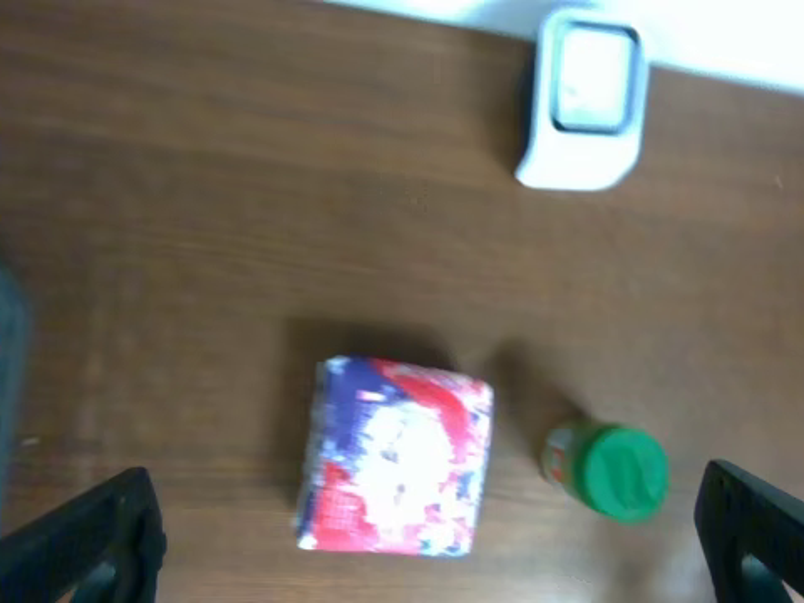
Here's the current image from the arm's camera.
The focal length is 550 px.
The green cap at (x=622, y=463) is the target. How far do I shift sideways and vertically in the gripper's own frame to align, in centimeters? 13.5 cm to the right, 20.1 cm down
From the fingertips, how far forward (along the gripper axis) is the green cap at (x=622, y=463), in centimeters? 22.8 cm
